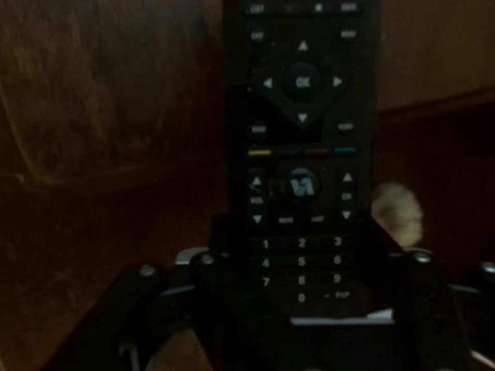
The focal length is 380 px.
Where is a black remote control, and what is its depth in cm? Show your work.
Pixel: (300, 44)
Endpoints: (229, 158), (371, 158)
Apparent span = 371 - 229 = 142 px
Real span ≈ 5.3 cm
Distance from the camera = focal length · real span / apparent span = 380 · 5.3 / 142 = 14.2 cm
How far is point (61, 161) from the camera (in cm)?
16.8
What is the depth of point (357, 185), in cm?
14.4
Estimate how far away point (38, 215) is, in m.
0.283
